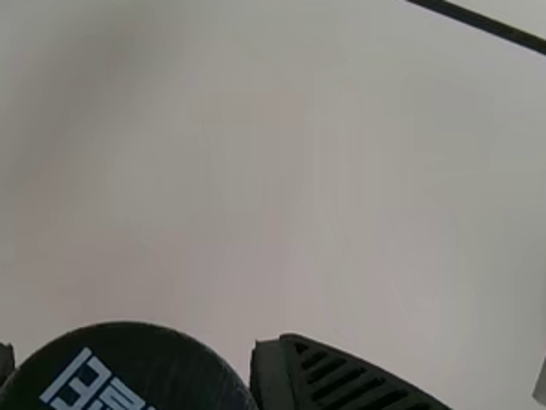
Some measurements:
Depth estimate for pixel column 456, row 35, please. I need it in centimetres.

In this image, the depth of pixel column 456, row 35 is roughly 51.9 centimetres.

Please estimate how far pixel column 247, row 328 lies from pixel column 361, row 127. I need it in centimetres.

distance from pixel column 247, row 328 to pixel column 361, row 127 is roughly 15.9 centimetres

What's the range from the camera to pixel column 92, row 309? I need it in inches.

In this image, the depth of pixel column 92, row 309 is roughly 13.4 inches.

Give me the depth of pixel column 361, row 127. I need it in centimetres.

Pixel column 361, row 127 appears at a camera distance of 44.9 centimetres.

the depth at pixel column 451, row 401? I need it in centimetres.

Measured from the camera, pixel column 451, row 401 is 34.5 centimetres away.

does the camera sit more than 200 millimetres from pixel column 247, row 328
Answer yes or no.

Yes

